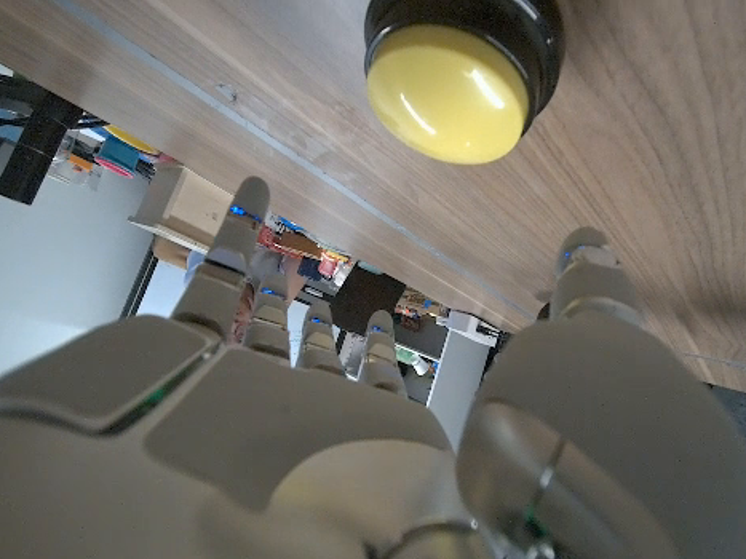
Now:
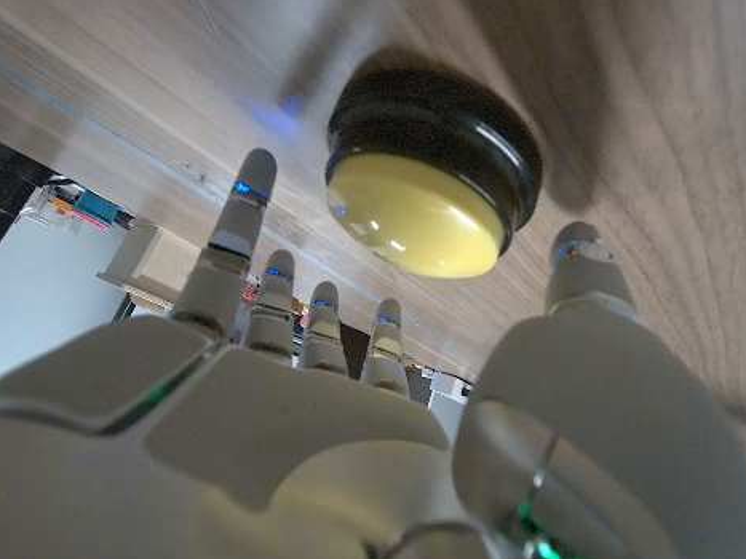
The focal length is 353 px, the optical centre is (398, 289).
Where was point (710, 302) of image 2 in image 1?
[718, 181]
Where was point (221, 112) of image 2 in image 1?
[258, 14]
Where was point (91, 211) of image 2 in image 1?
[114, 158]
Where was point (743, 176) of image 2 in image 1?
out of view
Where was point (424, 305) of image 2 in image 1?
[444, 228]
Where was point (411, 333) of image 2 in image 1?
[429, 264]
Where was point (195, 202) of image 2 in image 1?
[224, 129]
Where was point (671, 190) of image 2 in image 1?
[683, 51]
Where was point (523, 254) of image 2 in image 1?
[543, 149]
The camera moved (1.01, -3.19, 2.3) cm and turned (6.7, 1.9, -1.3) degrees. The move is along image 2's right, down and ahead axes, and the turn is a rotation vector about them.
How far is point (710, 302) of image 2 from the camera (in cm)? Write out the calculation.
Same point in image 1: (718, 181)
Lens distortion: small, but non-square pixels can throw off triangulation
Depth: about 17.0 cm
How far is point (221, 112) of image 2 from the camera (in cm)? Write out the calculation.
Same point in image 1: (258, 14)
Lens distortion: small, but non-square pixels can throw off triangulation
Depth: about 17.3 cm
